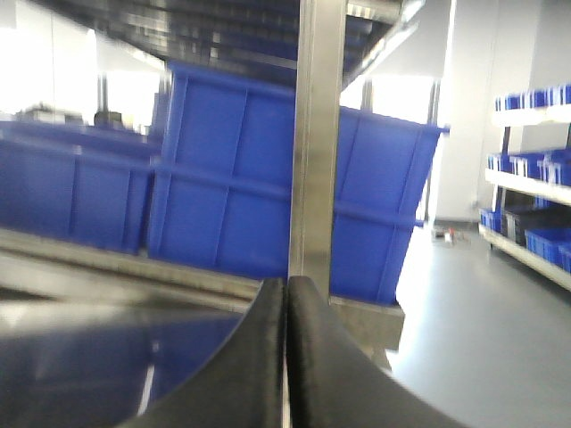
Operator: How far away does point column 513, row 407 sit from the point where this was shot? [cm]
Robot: 184.0 centimetres
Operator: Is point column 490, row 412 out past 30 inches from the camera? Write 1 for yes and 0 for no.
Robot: 1
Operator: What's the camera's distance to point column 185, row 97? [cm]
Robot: 73.3 centimetres
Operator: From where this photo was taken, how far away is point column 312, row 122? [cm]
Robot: 64.2 centimetres
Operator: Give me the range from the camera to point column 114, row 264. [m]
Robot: 0.729 metres
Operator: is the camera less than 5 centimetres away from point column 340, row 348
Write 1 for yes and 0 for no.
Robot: 0
